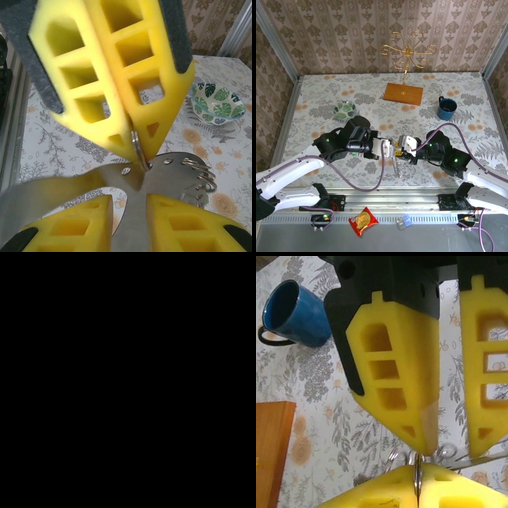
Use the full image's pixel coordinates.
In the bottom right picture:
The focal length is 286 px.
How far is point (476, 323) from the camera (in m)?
0.08
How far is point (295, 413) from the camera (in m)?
0.48
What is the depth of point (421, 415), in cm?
10.6
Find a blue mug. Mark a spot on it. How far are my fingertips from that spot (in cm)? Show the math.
Where the fingertips would meet: pixel (419, 479), depth ≈ 9.4 cm
Blue mug: pixel (294, 312), depth ≈ 42.0 cm
Ahead = object depth - fingertip depth = 42.0 - 9.4 = 32.6 cm
Right of the fingertips ≈ -17.8 cm
Down from the fingertips ≈ -12.6 cm
Straight-line distance = sqrt(ahead^2 + right^2 + down^2) = sqrt(32.6^2 + (-17.8)^2 + (-12.6)^2) = 39.2 cm
